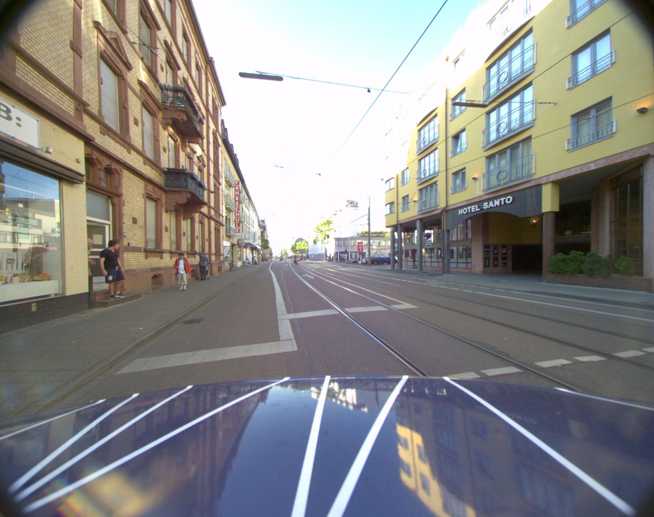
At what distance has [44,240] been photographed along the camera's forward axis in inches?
205

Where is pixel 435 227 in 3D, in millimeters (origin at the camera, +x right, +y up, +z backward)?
(12739, 4014, -27326)

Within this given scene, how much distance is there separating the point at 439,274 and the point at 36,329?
68.4 ft

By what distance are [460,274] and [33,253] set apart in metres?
21.9

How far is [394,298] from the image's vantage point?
8.94 meters

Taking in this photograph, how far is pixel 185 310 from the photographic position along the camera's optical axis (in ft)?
23.7

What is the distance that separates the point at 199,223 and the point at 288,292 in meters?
9.54

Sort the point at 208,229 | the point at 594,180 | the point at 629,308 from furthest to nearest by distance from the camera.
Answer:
the point at 208,229 → the point at 594,180 → the point at 629,308

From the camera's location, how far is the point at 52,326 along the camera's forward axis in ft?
16.6

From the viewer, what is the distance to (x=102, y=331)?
5.03 meters

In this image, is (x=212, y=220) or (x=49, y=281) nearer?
(x=49, y=281)

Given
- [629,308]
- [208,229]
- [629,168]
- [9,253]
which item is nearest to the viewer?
[9,253]

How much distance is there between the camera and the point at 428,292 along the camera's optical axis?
406 inches

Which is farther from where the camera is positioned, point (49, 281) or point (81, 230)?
point (81, 230)

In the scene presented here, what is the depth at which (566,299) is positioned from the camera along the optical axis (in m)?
8.48

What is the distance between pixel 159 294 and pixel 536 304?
46.5 feet

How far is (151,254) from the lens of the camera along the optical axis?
941 centimetres

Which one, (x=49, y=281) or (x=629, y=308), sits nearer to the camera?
(x=49, y=281)

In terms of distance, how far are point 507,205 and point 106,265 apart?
712 inches

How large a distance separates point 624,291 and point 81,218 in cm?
1803

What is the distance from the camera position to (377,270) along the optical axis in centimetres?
2768

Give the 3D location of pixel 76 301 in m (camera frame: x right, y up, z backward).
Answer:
(-6.26, -1.01, -5.71)

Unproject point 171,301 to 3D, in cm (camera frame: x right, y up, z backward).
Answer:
(-579, -147, -847)
